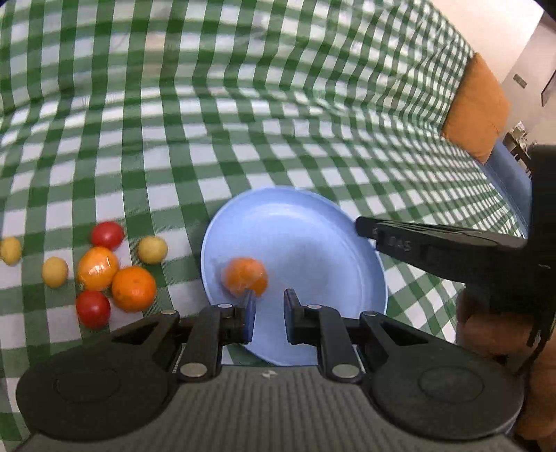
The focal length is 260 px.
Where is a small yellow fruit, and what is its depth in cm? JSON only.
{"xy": [151, 248], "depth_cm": 21.7}
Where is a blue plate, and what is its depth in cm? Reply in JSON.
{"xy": [309, 248], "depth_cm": 28.8}
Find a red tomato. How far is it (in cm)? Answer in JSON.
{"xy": [91, 305], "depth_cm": 15.9}
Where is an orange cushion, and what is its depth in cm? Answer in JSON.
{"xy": [472, 130], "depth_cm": 80.8}
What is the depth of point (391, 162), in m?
0.497
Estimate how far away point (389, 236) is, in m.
0.153
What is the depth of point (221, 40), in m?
0.360
